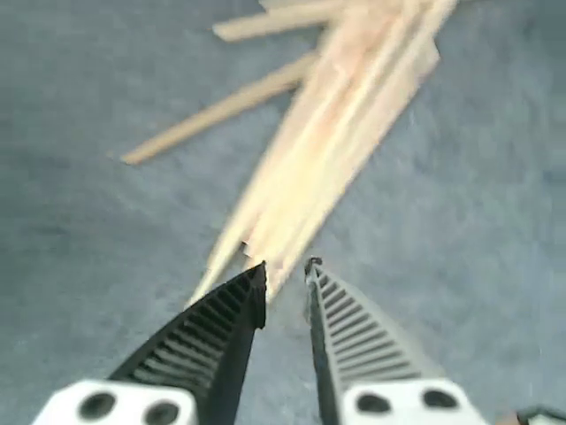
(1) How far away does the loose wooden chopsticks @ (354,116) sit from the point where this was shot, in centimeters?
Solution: Approximately 21.3 centimeters.
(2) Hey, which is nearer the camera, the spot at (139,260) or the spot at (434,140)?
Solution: The spot at (434,140).
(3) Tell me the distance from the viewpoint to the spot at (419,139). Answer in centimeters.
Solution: Approximately 21.6 centimeters.
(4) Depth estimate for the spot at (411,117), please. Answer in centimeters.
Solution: Approximately 21.3 centimeters.
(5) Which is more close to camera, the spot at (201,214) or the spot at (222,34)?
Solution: The spot at (222,34).
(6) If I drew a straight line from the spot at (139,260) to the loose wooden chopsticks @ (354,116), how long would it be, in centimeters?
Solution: Approximately 16.0 centimeters.
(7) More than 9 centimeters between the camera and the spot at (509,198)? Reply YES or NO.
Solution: YES.
